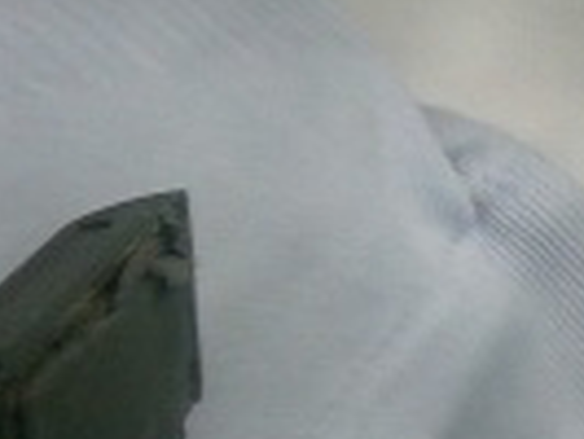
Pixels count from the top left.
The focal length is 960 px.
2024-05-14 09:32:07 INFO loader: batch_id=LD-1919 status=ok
Q1. In this picture, how far from the camera is the point at [186, 349], in centimeters?
A1. About 10.0 centimeters from the camera.

Q2. Tell me the distance from the viewpoint to the point at [533, 397]. Use centimeters.
A2. 15.7 centimeters.

Q3. Depth estimate for the garment at [581, 335], please. Use centimeters.
A3. The depth is 16.2 centimeters.

Q4. Which is at less depth: the point at [85, 436] or the point at [436, 59]?
A4. Going with the point at [85, 436].

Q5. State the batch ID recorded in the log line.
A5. LD-1919

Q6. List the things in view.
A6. Pale ribbed fabric, dark gripper finger, cream surface

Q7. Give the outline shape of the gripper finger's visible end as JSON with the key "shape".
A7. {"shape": "angular wedge with a slanted, slightly curved top and a straight right side"}

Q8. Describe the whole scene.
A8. A blurry close-up shows pale grey-blue fabric filling most of the view, with a fold and a finely ribbed section on the right. A dark, worn gripper finger pokes in at the lower left. A plain cream-coloured surface shows in the upper right corner.

